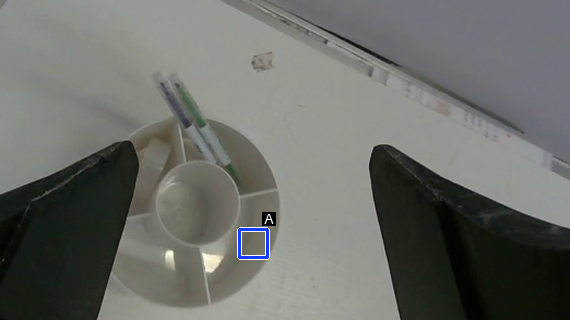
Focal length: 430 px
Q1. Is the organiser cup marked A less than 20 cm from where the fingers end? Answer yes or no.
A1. No

